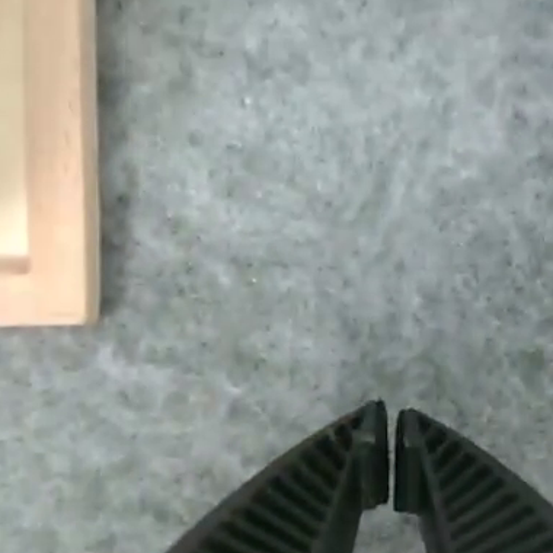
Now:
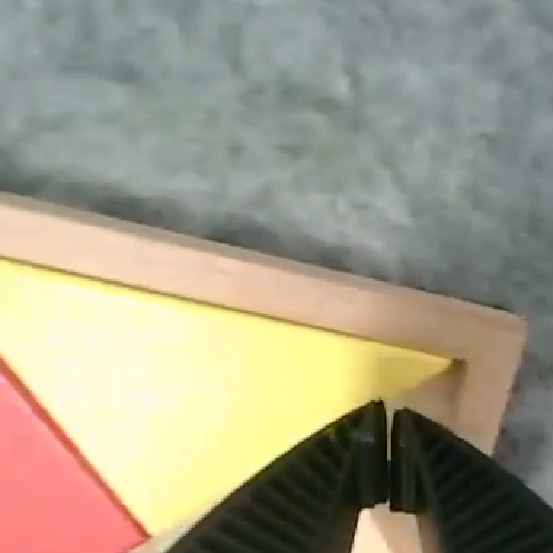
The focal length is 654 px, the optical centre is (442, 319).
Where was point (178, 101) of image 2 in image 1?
out of view
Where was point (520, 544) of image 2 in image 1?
on the gripper
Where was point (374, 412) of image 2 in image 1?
on the gripper
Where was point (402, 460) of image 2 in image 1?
on the gripper
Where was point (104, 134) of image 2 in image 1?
out of view
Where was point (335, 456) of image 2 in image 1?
on the gripper
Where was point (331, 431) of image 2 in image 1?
on the gripper
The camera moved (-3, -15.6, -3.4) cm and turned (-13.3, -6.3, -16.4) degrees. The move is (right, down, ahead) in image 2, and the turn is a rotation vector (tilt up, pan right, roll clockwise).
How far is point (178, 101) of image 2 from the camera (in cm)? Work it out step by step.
Match in image 1: out of view, so can't triangulate
Estimated depth ≈ 11.8 cm
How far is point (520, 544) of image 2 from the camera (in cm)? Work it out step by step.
Match in image 1: it moves with the camera, so can't triangulate
Estimated depth ≈ 9.2 cm
